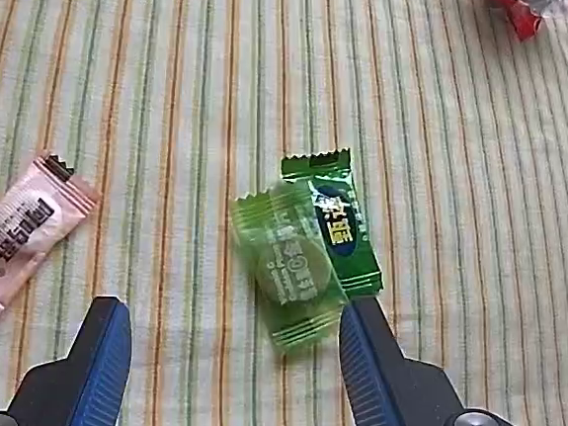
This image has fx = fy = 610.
the small green pouch @ (272, 223) overall length (mm):
47
object width the small green pouch @ (272, 223) (mm):
22
the small green pouch @ (272, 223) range from camera (mm):
178
